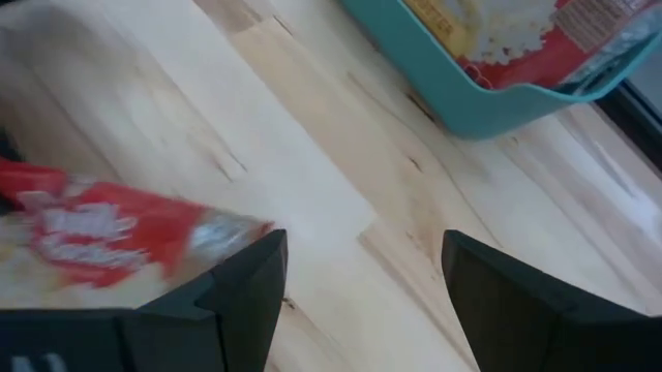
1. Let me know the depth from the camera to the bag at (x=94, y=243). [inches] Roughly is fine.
6 in.
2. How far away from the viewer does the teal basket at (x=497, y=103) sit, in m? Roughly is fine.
0.19 m.
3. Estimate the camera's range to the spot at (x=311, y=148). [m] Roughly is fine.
0.21 m.
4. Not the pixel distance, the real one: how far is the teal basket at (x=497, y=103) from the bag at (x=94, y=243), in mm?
225 mm.
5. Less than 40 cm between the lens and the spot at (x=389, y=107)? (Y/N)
Y.
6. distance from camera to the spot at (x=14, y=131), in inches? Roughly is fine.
7 in.
